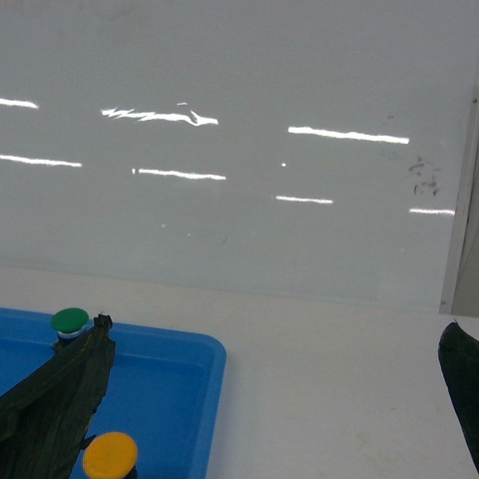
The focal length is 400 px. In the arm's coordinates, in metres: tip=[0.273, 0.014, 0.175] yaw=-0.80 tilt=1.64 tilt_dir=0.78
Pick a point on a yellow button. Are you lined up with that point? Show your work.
Yellow button: pixel (109, 456)
Where the gripper would land if lowered vertically: below the image
Error right in the image ≈ -0.091 m
Error up in the image ≈ 0.111 m
Image right, in the arm's axes = (cos(yaw), sin(yaw)) = (cos(-0.80), sin(-0.80)) = (0.697, -0.717)
Image up, in the arm's axes = (-sin(yaw), cos(yaw)) = (0.717, 0.697)
Move = error right · image right + error up · image up = -0.091 · (0.697, -0.717) + 0.111 · (0.717, 0.697) = (0.016, 0.143) m
Goal = tip + move = (0.273, 0.014) + (0.016, 0.143) = (0.289, 0.157) m
Length of the move = √(0.016² + 0.143²) = 0.144 m
Lined up (within 0.02 m)? 0.144 ≥ 0.02, so no
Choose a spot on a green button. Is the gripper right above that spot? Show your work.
Green button: pixel (69, 319)
Where the gripper would land if lowered vertically: below the image
Error right in the image ≈ -0.178 m
Error up in the image ≈ 0.260 m
Image right, in the arm's axes = (cos(yaw), sin(yaw)) = (cos(-0.80), sin(-0.80)) = (0.697, -0.717)
Image up, in the arm's axes = (-sin(yaw), cos(yaw)) = (0.717, 0.697)
Move = error right · image right + error up · image up = -0.178 · (0.697, -0.717) + 0.260 · (0.717, 0.697) = (0.062, 0.309) m
Goal = tip + move = (0.273, 0.014) + (0.062, 0.309) = (0.335, 0.323) m
Length of the move = √(0.062² + 0.309²) = 0.315 m
Lined up (within 0.02 m)? 0.315 ≥ 0.02, so no
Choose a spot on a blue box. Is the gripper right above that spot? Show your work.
Blue box: pixel (165, 390)
Where the gripper would land if lowered vertically: below the image
Error right in the image ≈ -0.077 m
Error up in the image ≈ 0.245 m
Image right, in the arm's axes = (cos(yaw), sin(yaw)) = (cos(-0.80), sin(-0.80)) = (0.697, -0.717)
Image up, in the arm's axes = (-sin(yaw), cos(yaw)) = (0.717, 0.697)
Move = error right · image right + error up · image up = -0.077 · (0.697, -0.717) + 0.245 · (0.717, 0.697) = (0.122, 0.226) m
Goal = tip + move = (0.273, 0.014) + (0.122, 0.226) = (0.395, 0.240) m
Length of the move = √(0.122² + 0.226²) = 0.257 m
Lined up (within 0.02 m)? 0.257 ≥ 0.02, so no
